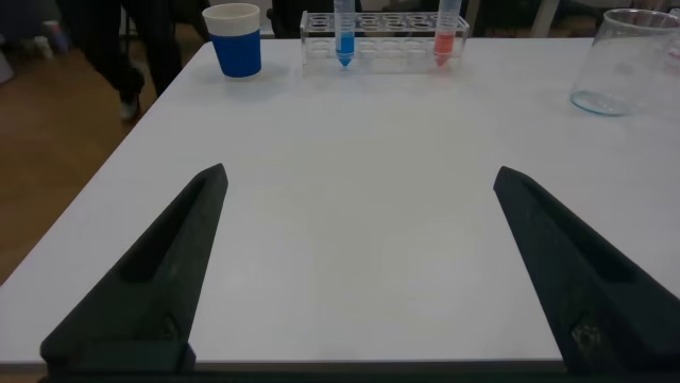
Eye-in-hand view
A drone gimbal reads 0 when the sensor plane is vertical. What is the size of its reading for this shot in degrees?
~43 degrees
